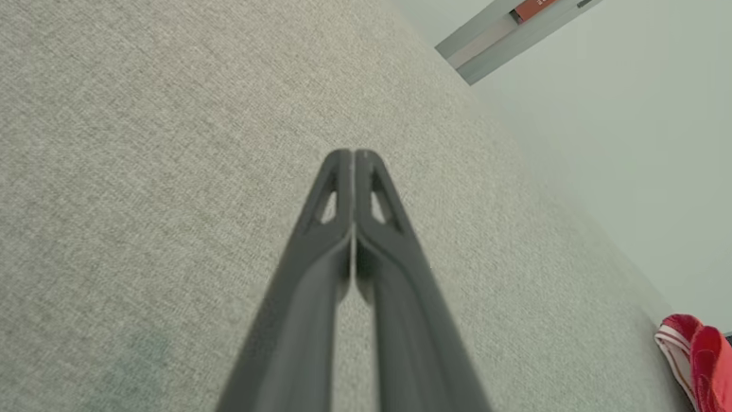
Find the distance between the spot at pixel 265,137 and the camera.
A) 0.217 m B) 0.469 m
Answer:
A
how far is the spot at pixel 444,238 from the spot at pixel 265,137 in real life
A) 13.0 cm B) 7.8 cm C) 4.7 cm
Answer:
A
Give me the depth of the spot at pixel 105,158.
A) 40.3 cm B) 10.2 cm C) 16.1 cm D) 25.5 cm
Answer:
C
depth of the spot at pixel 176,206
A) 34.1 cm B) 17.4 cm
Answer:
B
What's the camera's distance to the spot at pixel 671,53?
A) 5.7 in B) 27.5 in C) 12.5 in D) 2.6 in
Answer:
B
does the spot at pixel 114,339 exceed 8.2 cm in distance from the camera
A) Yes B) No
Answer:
A
